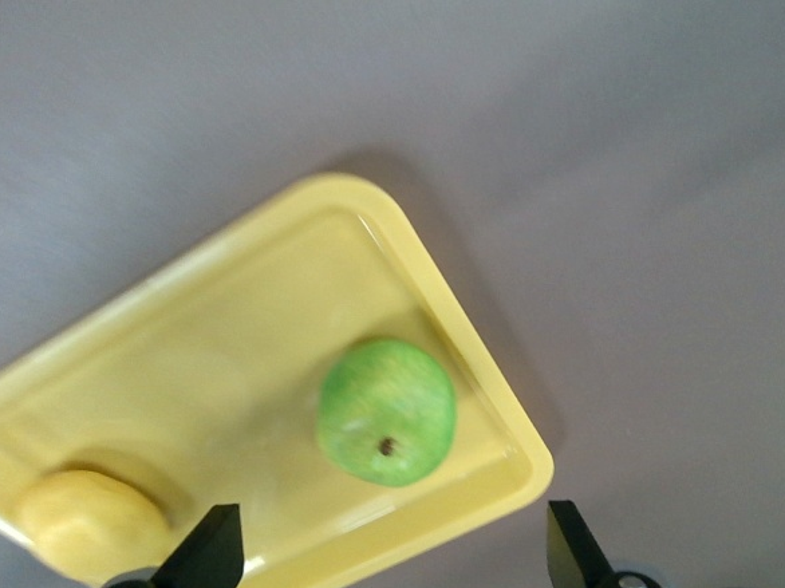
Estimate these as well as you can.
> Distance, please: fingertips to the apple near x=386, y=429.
107 millimeters.
